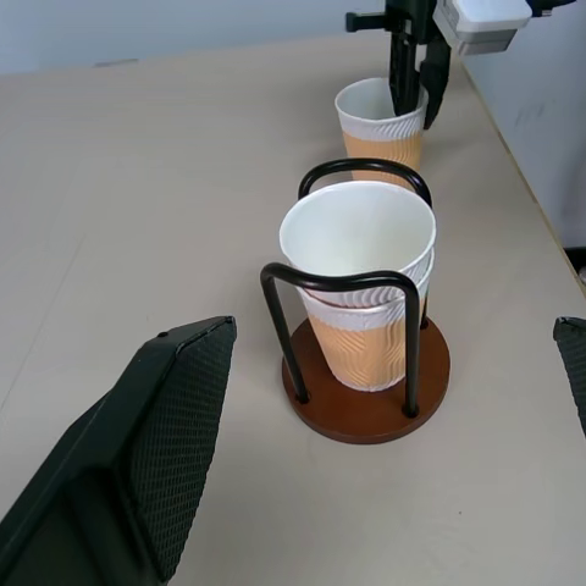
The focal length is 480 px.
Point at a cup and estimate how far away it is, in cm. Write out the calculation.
Pixel: (375, 133)
Opposite edges: (340, 117), (423, 127)
Span in pixels = √((423 - 340)² + (127 - 117)²) = 84 px
True span ≈ 6.8 cm
Distance from the camera = focal length × true span / span in pixels = 480 × 6.8 / 84 = 38.9 cm
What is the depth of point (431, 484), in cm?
25.2
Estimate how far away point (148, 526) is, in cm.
6.5
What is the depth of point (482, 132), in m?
0.454
